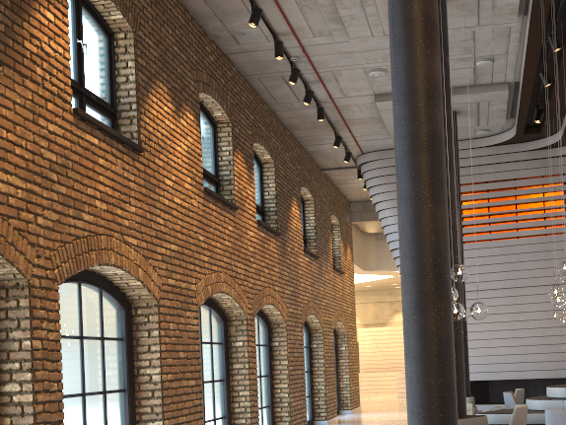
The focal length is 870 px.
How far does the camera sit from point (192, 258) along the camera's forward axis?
1120 cm

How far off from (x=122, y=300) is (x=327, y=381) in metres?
11.2

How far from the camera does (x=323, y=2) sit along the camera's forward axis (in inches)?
466

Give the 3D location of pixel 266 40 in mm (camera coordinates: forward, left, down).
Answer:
(13117, 218, -2442)

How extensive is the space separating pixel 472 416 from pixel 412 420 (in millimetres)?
4496

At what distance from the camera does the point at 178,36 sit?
37.9ft

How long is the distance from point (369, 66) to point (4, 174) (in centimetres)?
839

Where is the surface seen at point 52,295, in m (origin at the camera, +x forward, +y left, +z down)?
(7.48, 1.94, 0.71)

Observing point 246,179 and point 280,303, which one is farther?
point 280,303

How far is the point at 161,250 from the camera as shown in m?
10.1

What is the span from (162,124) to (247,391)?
474cm

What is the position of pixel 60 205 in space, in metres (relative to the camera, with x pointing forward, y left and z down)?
(7.81, 1.93, -0.04)

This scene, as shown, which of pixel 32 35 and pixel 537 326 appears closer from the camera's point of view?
pixel 32 35

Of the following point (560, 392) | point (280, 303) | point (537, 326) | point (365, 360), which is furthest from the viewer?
point (365, 360)

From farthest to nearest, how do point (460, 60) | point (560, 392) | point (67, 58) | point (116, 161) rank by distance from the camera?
point (460, 60)
point (560, 392)
point (116, 161)
point (67, 58)

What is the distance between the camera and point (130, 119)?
9847 millimetres

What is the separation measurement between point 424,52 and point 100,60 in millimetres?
4367

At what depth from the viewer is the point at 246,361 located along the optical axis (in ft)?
44.0

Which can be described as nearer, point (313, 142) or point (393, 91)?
point (393, 91)

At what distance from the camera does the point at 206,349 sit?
12.6m

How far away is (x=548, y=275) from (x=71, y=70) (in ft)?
39.9

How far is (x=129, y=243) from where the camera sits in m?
9.26

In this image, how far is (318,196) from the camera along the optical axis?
20.8 meters
